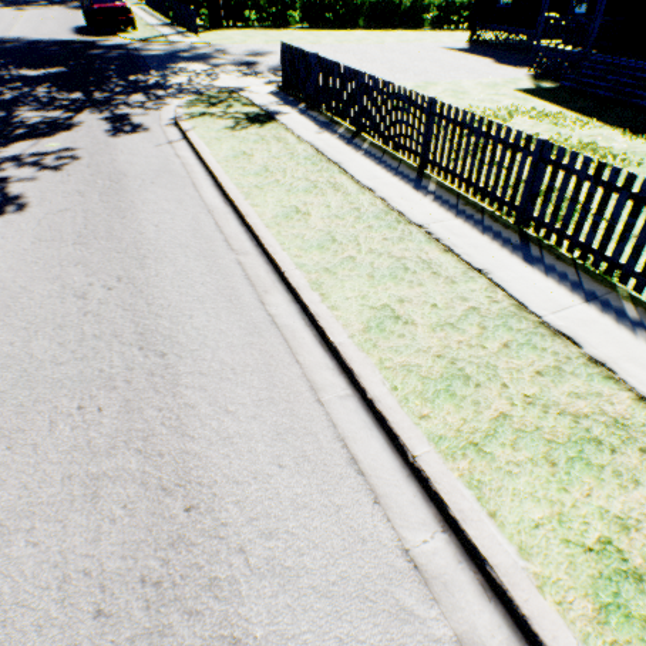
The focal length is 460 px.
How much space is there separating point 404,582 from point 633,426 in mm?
2212

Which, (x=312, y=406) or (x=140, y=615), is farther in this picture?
(x=312, y=406)

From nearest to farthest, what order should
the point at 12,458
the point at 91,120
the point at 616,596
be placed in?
the point at 616,596
the point at 12,458
the point at 91,120

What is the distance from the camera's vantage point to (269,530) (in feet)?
9.95

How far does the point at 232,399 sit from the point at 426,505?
67.8 inches

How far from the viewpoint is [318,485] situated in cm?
327

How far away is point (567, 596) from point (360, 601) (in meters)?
1.16

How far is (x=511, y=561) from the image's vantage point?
2753 millimetres

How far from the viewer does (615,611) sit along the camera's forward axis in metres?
2.54

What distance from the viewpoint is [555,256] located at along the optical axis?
557 centimetres

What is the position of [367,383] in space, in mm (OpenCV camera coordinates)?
(390, 491, 3858)

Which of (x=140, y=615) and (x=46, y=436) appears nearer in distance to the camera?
(x=140, y=615)

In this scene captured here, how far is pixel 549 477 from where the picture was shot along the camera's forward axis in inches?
125

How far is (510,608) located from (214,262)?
14.5 ft

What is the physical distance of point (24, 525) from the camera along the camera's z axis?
306 centimetres

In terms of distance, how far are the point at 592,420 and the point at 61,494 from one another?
389 cm

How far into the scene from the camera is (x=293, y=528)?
3.04 meters

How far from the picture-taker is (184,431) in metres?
3.62

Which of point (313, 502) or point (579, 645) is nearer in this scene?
point (579, 645)

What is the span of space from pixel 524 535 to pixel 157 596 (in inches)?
86.1

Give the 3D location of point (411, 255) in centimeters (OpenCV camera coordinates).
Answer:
(112, -86, 553)

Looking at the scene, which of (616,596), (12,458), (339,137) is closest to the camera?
(616,596)

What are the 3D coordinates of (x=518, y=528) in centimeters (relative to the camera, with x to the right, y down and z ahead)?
(124, 128, 290)
